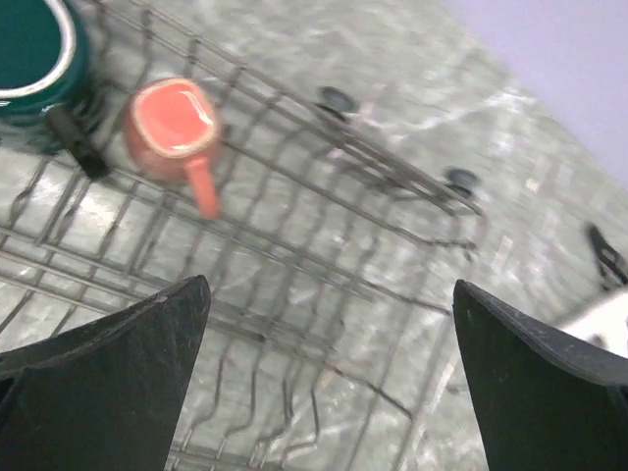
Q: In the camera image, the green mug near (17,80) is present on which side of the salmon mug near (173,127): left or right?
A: left
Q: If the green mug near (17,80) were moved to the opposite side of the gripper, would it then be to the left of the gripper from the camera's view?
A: no
